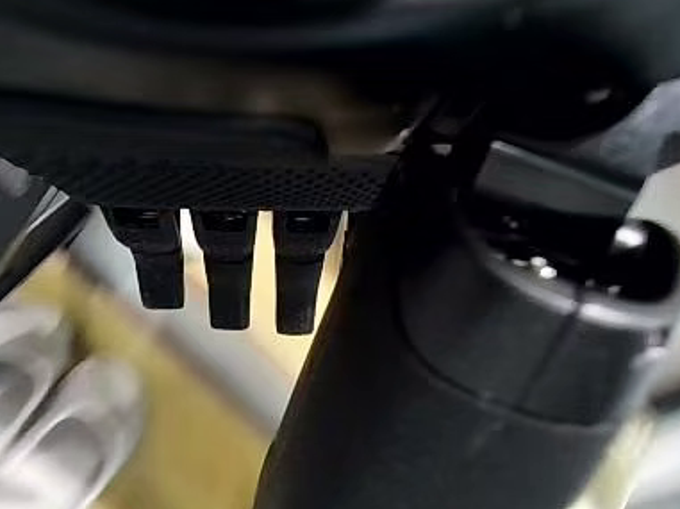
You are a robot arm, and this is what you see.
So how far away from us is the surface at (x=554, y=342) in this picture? 5.7 centimeters
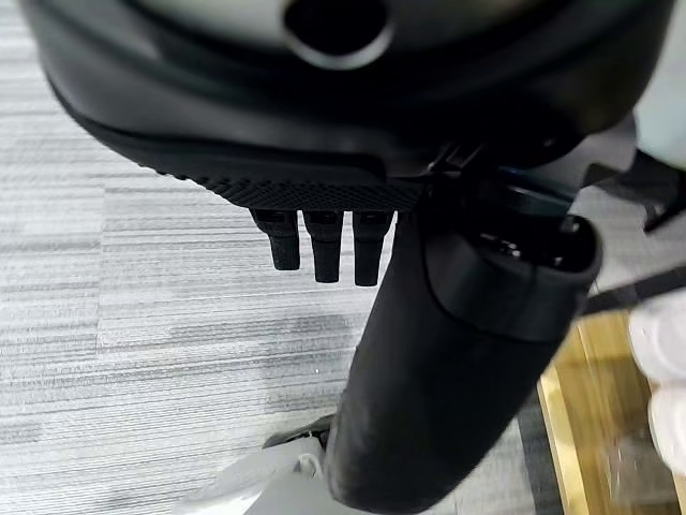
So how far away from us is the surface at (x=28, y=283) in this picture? 51.1 centimeters
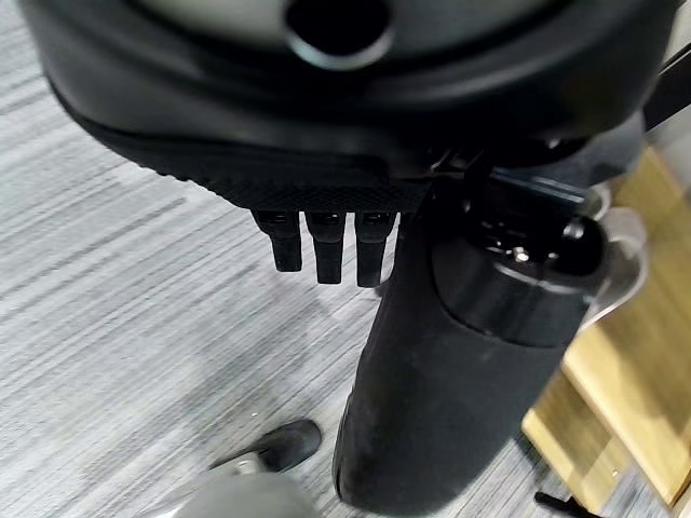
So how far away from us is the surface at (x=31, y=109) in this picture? 52.8 centimeters
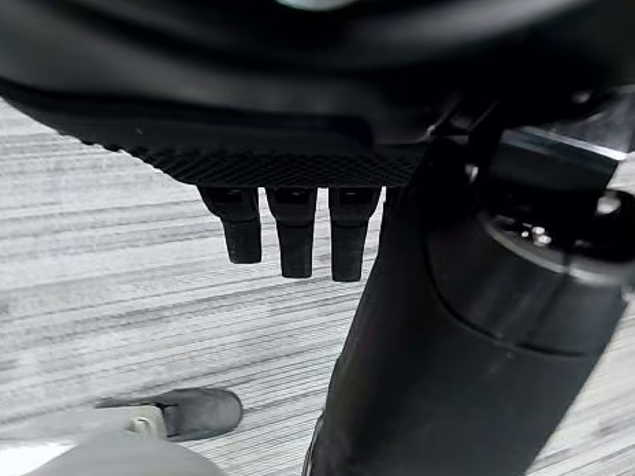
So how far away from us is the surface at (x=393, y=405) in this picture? 6.7 centimeters
